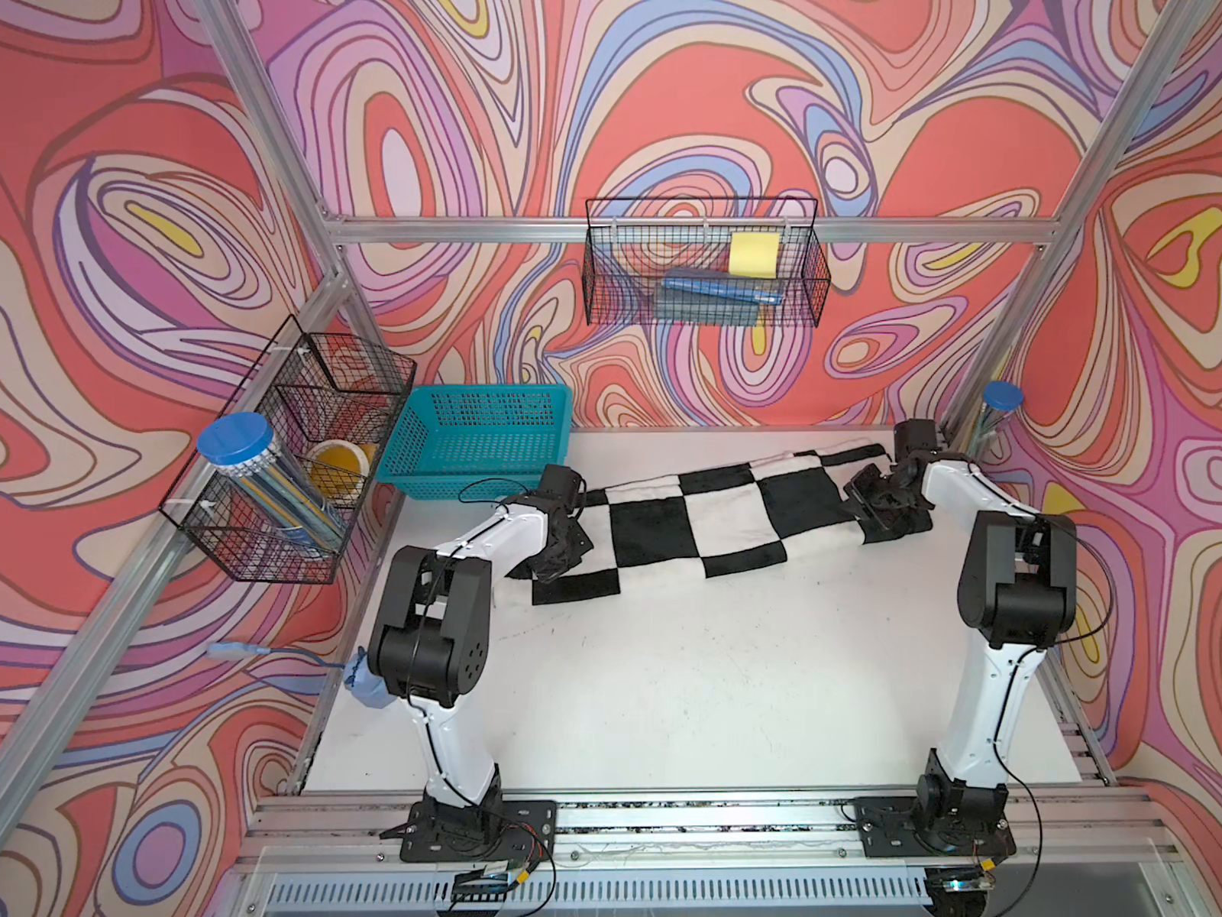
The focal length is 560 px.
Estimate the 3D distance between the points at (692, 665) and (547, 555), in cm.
28.8
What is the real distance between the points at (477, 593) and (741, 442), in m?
0.832
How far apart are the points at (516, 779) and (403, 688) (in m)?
0.395
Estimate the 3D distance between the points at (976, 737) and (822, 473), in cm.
58.5
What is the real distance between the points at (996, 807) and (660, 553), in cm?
59.5
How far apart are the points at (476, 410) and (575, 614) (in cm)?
51.8
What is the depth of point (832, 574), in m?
1.005
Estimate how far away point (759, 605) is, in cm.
96.4
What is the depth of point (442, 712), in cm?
53.7
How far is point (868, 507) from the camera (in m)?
0.936
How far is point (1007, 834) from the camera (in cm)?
74.4
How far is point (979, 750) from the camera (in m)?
0.626
